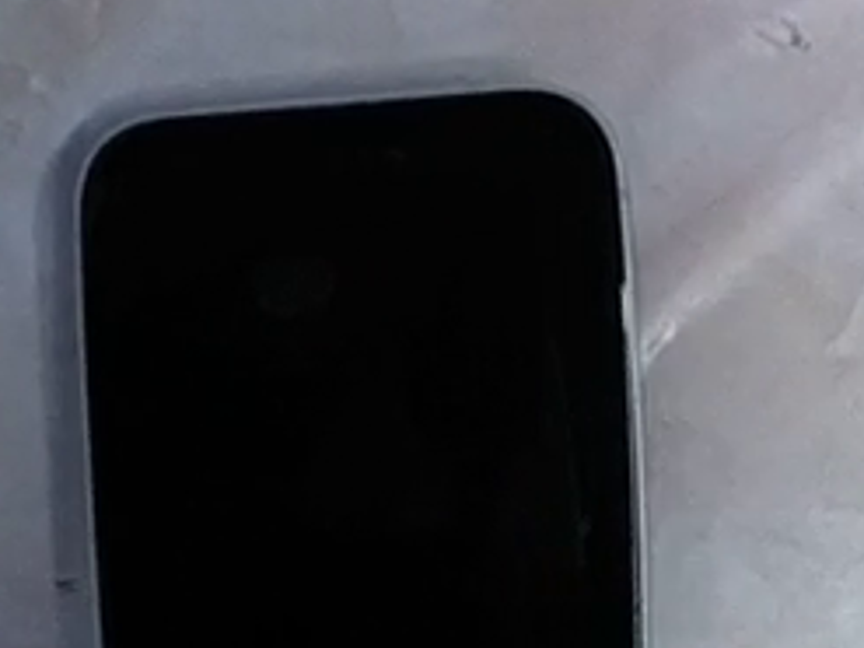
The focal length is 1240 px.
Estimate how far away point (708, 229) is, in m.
0.157
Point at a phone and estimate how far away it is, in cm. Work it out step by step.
Pixel: (362, 509)
Opposite edges: (95, 566), (633, 538)
Span in pixels = √((633 - 95)² + (566 - 538)²) = 539 px
Actual span ≈ 6.9 cm
Depth = focal length × actual span / span in pixels = 1240 × 6.9 / 539 = 15.9 cm
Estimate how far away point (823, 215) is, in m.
0.155
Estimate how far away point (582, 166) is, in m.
0.151
